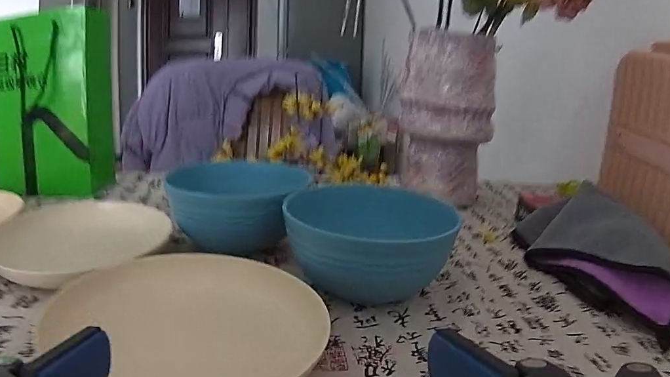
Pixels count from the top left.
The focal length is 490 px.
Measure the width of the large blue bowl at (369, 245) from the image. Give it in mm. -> roughly 128 mm
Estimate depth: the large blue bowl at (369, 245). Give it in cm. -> The depth is 34.2 cm.
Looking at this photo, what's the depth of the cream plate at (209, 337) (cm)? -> Somewhere near 35.1 cm.
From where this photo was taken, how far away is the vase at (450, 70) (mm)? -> It's 594 mm away.
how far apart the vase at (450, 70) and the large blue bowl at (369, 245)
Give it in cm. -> Best guess: 37.0 cm.
